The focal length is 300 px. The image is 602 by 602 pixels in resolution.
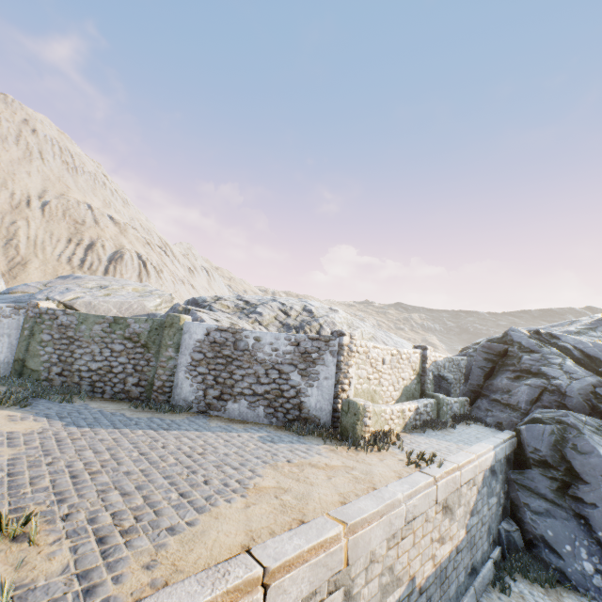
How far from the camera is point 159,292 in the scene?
57.2 feet

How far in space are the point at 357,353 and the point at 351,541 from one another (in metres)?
6.37

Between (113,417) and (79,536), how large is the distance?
565 cm

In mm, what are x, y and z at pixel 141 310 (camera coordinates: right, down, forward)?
(-8032, 498, 15164)

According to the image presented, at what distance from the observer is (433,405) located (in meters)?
12.4

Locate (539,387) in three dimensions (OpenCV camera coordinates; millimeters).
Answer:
(9593, 3463, 12109)

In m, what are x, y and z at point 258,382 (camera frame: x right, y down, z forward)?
(-1.41, 2.68, 9.92)

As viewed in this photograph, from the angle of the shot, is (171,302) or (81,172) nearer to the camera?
(171,302)

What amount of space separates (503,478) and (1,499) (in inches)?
517

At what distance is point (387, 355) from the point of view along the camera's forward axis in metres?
11.6

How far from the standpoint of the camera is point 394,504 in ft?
17.1

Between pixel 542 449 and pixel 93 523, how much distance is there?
1301 centimetres

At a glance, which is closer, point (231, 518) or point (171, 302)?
point (231, 518)

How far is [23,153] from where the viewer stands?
171ft

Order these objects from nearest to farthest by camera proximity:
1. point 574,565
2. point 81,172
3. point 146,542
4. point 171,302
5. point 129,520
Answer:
point 146,542, point 129,520, point 574,565, point 171,302, point 81,172

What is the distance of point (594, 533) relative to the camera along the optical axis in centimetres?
876

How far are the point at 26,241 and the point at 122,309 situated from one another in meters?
33.2

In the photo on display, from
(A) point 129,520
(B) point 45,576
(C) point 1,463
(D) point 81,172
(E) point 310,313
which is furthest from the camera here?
(D) point 81,172

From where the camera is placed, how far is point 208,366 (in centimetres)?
1031

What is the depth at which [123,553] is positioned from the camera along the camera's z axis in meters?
3.44

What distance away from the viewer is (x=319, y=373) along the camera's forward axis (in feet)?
31.5

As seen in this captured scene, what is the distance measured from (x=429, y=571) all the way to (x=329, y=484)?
9.26 ft

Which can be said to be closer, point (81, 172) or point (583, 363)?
point (583, 363)
